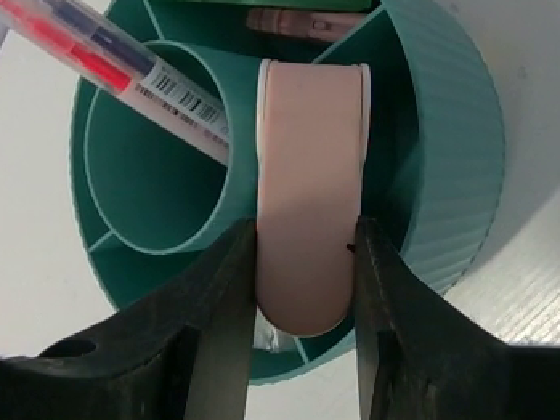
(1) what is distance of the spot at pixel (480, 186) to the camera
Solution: 19.6 cm
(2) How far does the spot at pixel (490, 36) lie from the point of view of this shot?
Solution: 23.7 cm
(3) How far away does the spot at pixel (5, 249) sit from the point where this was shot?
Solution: 44.9 cm
